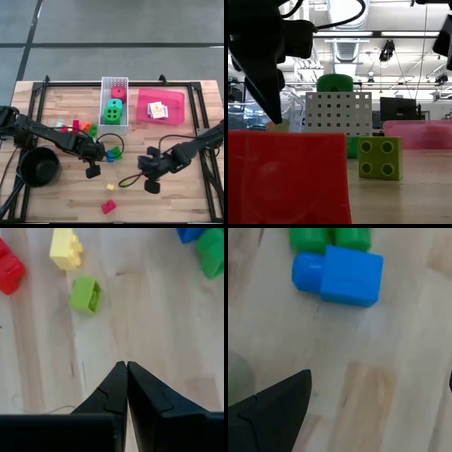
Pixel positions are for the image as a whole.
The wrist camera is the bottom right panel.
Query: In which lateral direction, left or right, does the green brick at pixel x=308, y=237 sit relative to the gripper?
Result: Left, no doubt.
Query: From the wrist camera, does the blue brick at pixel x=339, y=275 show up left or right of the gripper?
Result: Easy: left.
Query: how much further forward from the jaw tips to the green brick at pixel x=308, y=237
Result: Around 4.9 centimetres to go.
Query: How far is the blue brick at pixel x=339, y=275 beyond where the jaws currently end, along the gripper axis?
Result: Roughly 4.1 centimetres.
